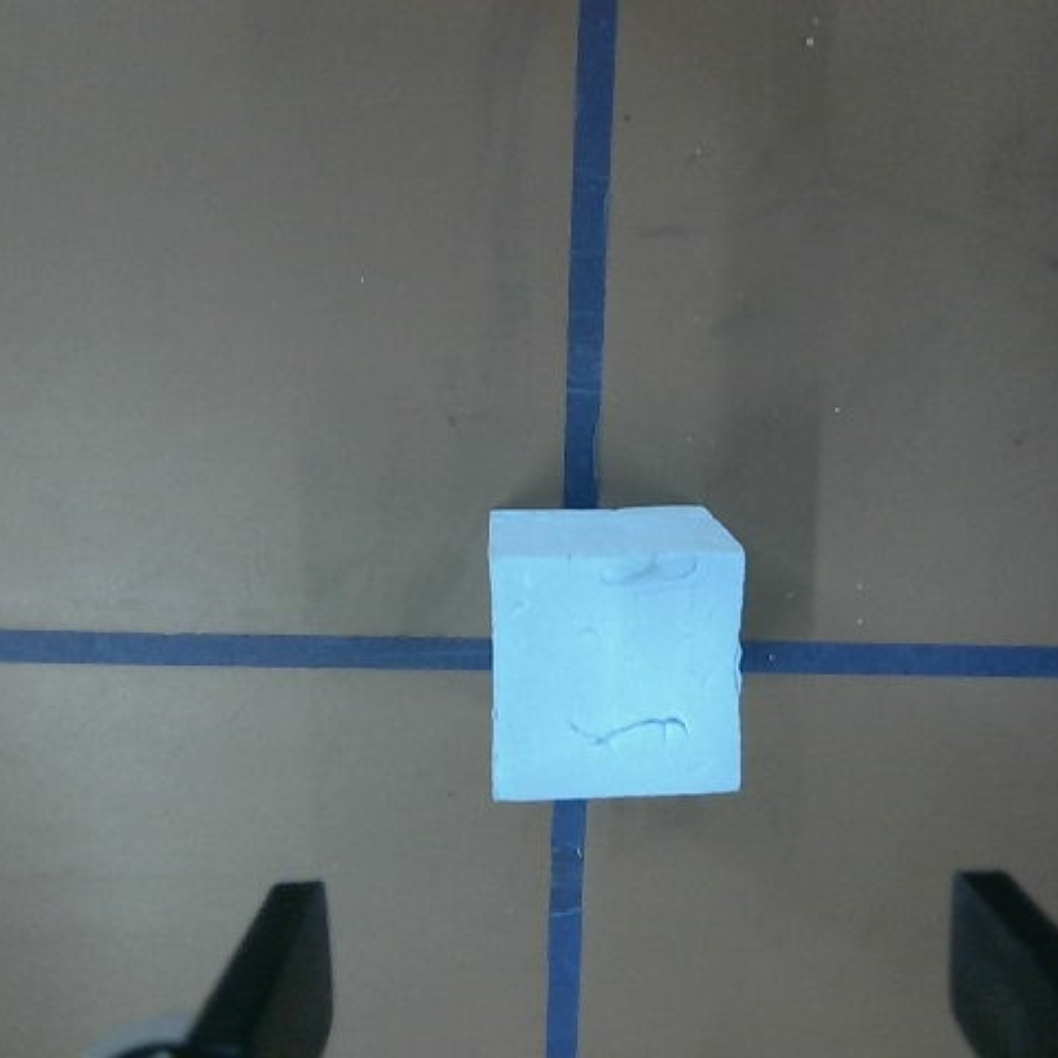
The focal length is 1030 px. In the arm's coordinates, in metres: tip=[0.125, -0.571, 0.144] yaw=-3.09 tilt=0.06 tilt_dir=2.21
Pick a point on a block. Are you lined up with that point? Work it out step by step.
Block: at (620, 605)
Where the gripper would land: (597, 717)
Offset right in the picture ~ 0.006 m
Offset up in the picture ~ 0.027 m
Picture right, in the arm's axes = (cos(yaw), sin(yaw)) = (cos(-3.09), sin(-3.09)) = (-0.999, -0.052)
Picture up, in the arm's axes = (-sin(yaw), cos(yaw)) = (0.052, -0.999)
Move = offset right * picture right + offset up * picture up = 0.006 * (-0.999, -0.052) + 0.027 * (0.052, -0.999) = (-0.005, -0.027) m
Goal = tip + move = (0.125, -0.571) + (-0.005, -0.027) = (0.120, -0.598) m
Distance to move = sqrt((-0.005)**2 + (-0.027)**2) = 0.027 m
Lined up (within 0.02 m)? 0.027 >= 0.02, so no
